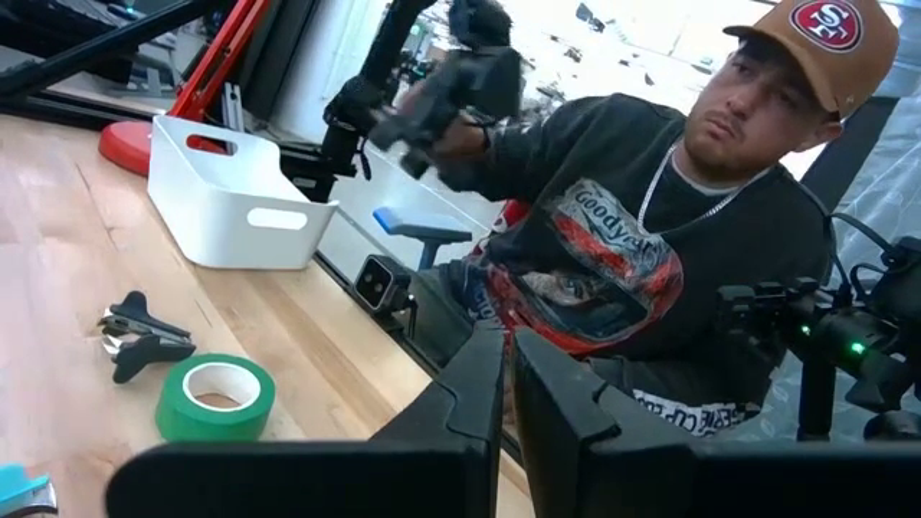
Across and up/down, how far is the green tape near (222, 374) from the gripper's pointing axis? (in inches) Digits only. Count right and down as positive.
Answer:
[-7, 4]
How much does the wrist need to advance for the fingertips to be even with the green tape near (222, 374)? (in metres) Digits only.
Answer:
0.16
